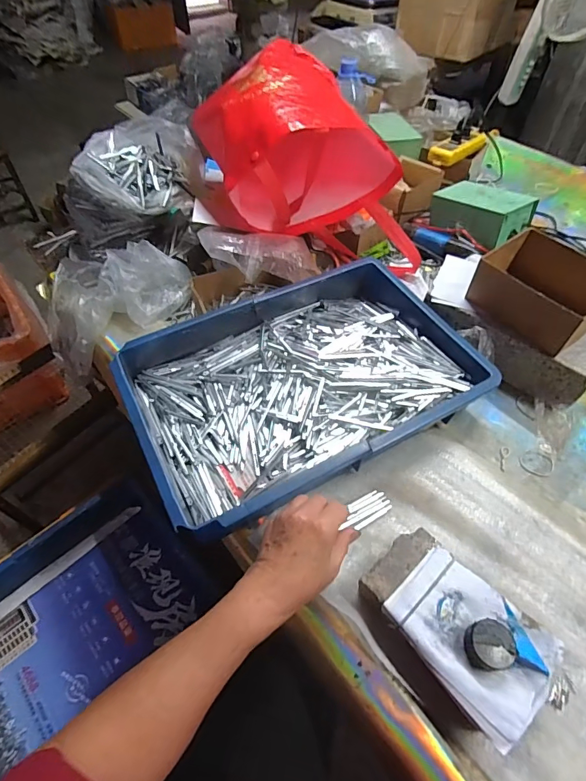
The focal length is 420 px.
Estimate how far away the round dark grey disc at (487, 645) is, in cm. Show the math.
Edge pixels: (463, 645), (515, 645)
Real span ≈ 4.7 cm
Span in pixels = 515 - 463 = 52 px
Distance from the camera = focal length × real span / span in pixels = 420 × 4.7 / 52 = 38.0 cm
